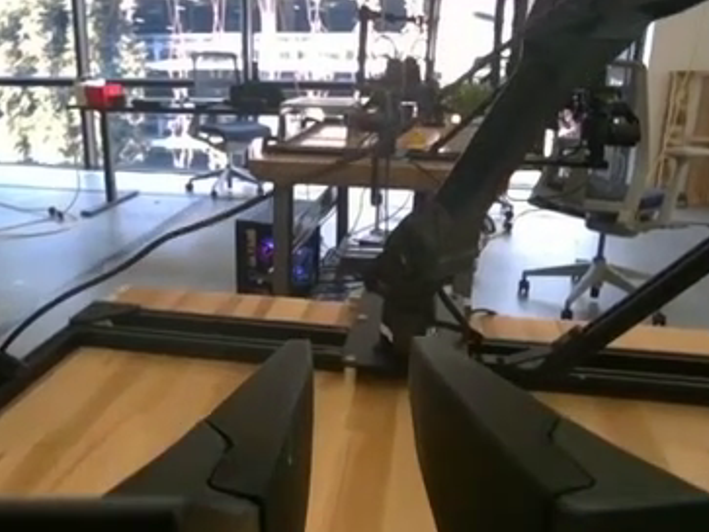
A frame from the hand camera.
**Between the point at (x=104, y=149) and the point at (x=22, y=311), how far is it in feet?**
6.8ft

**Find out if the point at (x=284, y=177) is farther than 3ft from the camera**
Yes

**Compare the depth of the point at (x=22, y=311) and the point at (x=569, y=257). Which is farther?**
The point at (x=569, y=257)

